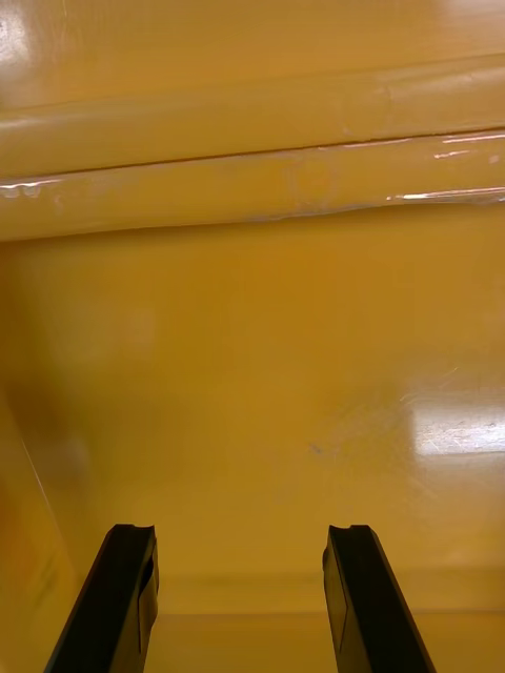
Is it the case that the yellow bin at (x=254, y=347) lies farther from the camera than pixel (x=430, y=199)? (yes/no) Yes.
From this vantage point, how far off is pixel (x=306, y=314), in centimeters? 19 centimeters.
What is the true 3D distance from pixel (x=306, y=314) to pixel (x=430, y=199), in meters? 0.09 meters.
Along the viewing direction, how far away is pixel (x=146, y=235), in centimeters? 17 centimeters.
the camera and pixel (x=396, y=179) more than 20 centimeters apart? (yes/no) No.
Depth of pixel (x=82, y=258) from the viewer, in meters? 0.18 meters.
